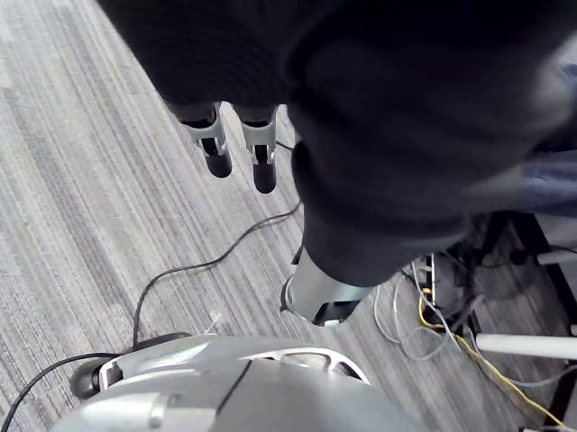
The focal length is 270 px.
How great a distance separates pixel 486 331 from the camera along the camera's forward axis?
1072 millimetres

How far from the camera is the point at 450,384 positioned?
898 mm

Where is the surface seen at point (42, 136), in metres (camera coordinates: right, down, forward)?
(-0.501, -0.181, 0.533)

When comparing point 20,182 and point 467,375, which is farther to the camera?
point 467,375

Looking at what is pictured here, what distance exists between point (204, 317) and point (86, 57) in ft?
2.091

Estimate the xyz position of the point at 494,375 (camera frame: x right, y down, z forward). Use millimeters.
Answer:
(746, 557, 1020)

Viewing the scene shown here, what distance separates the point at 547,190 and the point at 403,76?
2.515 ft

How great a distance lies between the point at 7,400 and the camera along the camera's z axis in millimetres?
431

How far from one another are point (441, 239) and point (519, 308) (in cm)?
157.3

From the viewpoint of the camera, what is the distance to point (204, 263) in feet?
2.052

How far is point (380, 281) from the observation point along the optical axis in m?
0.088

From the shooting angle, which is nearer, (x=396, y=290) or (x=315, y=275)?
(x=315, y=275)

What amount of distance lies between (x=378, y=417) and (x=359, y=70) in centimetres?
16.4

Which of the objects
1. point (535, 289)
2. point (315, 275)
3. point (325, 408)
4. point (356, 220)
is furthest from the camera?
point (535, 289)

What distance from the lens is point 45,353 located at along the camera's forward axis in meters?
0.467

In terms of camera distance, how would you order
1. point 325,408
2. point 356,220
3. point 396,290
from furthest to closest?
point 396,290 → point 325,408 → point 356,220

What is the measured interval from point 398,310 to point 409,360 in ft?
0.497

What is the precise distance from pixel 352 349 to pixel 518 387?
0.842m

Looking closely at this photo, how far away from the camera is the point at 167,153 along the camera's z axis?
63.7 cm

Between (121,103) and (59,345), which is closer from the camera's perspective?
(59,345)

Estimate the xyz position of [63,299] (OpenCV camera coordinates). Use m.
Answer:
(-0.425, 0.131, 0.497)

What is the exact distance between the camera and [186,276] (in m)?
0.602

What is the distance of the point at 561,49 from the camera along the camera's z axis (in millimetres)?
36
